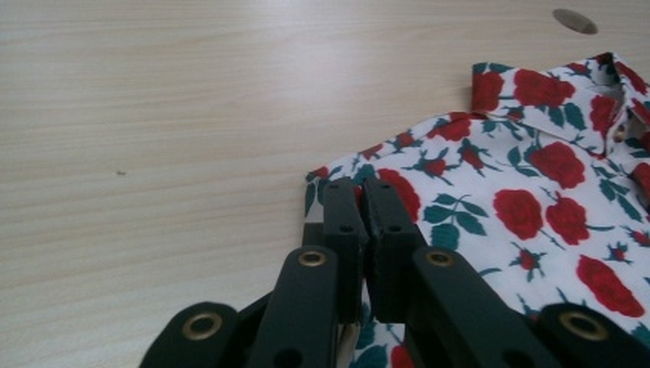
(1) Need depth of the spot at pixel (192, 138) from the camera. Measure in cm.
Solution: about 18.6 cm
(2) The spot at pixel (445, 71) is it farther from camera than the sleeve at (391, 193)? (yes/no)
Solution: yes
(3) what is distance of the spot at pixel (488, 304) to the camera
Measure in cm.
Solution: about 5.8 cm
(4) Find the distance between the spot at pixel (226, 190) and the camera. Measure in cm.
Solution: about 17.0 cm
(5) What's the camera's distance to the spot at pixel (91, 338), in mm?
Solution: about 125 mm
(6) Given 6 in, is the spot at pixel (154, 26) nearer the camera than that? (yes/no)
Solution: no
